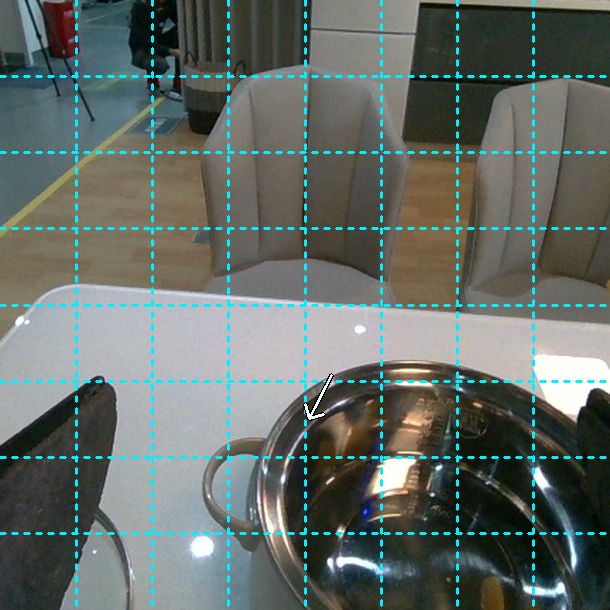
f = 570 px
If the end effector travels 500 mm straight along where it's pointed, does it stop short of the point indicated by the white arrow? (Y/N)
N
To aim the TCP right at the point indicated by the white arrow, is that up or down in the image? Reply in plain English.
Head down to aim at the point indicated by the white arrow.
